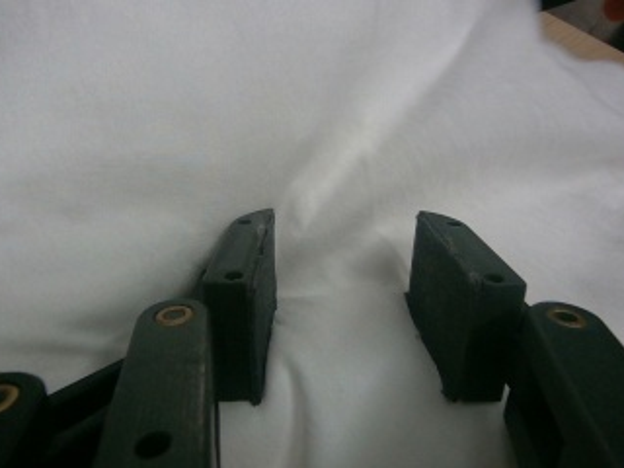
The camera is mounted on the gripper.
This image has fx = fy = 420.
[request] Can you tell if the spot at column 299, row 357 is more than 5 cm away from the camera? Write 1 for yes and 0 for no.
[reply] 1
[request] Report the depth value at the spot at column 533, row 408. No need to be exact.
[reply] 7 cm
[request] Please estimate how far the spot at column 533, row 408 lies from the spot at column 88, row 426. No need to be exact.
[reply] 7 cm
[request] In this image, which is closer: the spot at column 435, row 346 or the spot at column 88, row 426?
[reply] The spot at column 88, row 426
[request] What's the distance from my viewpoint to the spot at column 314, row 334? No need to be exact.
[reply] 11 cm
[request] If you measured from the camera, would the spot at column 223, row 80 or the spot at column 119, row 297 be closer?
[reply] The spot at column 119, row 297
